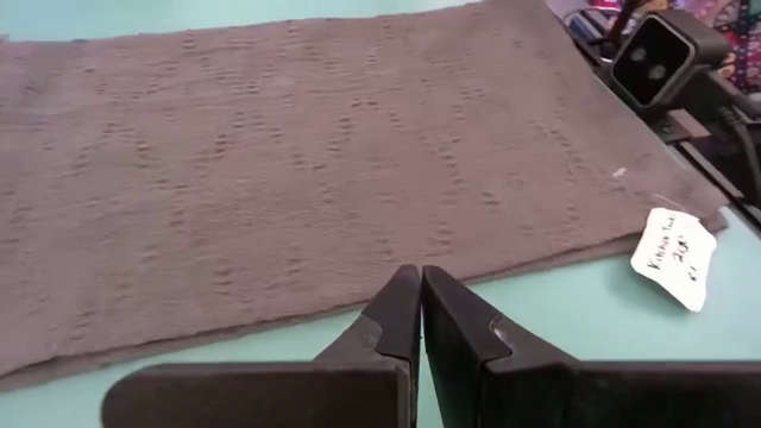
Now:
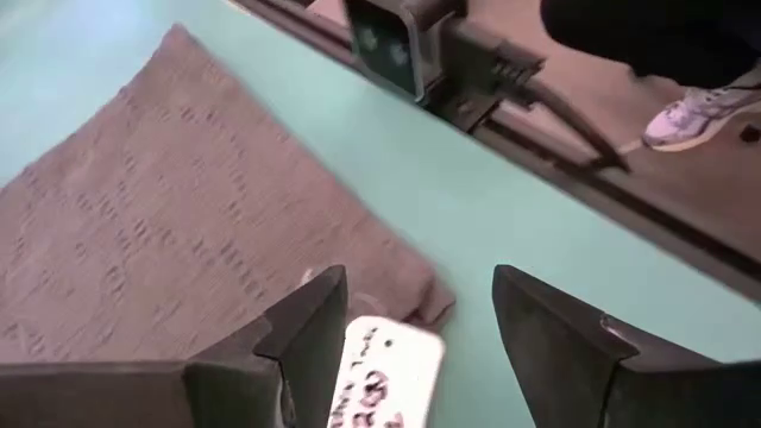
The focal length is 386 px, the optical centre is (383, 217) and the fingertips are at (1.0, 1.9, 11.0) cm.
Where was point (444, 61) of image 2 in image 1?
[679, 91]
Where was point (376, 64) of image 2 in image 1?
[623, 73]
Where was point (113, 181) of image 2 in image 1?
[453, 55]
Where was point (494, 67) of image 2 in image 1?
[721, 107]
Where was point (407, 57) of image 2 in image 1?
[664, 75]
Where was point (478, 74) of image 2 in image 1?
[703, 108]
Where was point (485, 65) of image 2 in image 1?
[715, 104]
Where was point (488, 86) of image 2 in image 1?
[704, 118]
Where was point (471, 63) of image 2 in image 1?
[702, 100]
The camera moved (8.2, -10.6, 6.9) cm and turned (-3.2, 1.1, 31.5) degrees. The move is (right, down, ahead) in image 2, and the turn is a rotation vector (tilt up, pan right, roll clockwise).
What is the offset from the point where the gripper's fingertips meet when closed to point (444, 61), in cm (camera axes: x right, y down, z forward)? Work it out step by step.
In image 1: (679, 91)
Lens distortion: small
With the camera's turn undone = (679, 91) rotated by (3.2, -1.1, -31.5) degrees = (560, -69)
Parallax in y = -69 − 61 = -130 px
Pixels from centre = -69 − 217 = -286 px
Depth = (focal length × move down − pixels from centre × move ahead) / parallax = (386 × (-10.6) − (-286) × 6.9) / (-130) = (-4091.6 − (-1973.4)) / (-130) = -2118.2 / (-130) = 16.3 cm
Right of the camera = (x − centre x) × depth / focal length = (444 − 383) × 16.3 / 386 = 2.6 cm
Down from the camera = (y − centre y) × depth / focal length = (61 − 217) × 16.3 / 386 = -6.6 cm
Offset = (right, down, depth) − fingertips = (2.6, -6.6, 16.3) − (1.0, 1.9, 11.0) = (1.6, -8.5, 5.3) cm
Would closing now pinch that exact spot? no
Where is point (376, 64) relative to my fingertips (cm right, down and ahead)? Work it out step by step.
In image 1: (623, 73)
Lens distortion: small
With the camera's turn undone = (623, 73) rotated by (3.2, -1.1, -31.5) degrees = (502, -55)
Parallax in x = 502 − 376 = 126 px
Pixels from centre = 502 − 383 = 119 px
Depth = (focal length × move right − pixels from centre × move ahead) / parallax = (386 × 8.2 − 119 × 6.9) / 126 = (3165.2 − 821.1) / 126 = 2344.1 / 126 = 18.6 cm
Right of the camera = (x − centre x) × depth / focal length = (376 − 383) × 18.6 / 386 = -0.3 cm
Down from the camera = (y − centre y) × depth / focal length = (64 − 217) × 18.6 / 386 = -7.4 cm
Offset = (right, down, depth) − fingertips = (-0.3, -7.4, 18.6) − (1.0, 1.9, 11.0) = (-1.3, -9.3, 7.6) cm
Would closing now pinch that exact spot? no
